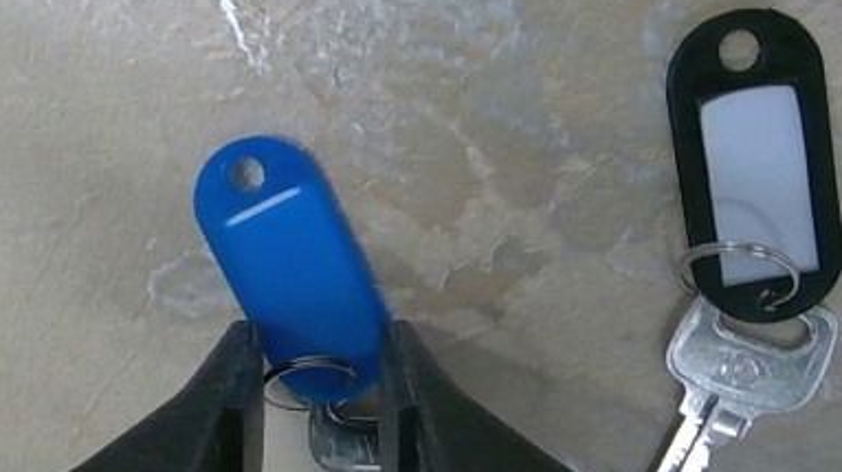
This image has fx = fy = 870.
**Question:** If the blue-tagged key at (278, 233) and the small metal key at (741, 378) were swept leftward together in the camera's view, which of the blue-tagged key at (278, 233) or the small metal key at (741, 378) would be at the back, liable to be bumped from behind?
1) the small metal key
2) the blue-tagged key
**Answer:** 1

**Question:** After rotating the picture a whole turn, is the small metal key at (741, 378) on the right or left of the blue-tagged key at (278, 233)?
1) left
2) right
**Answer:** 2

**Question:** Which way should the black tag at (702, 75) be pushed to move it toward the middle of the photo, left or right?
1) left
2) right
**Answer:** 1

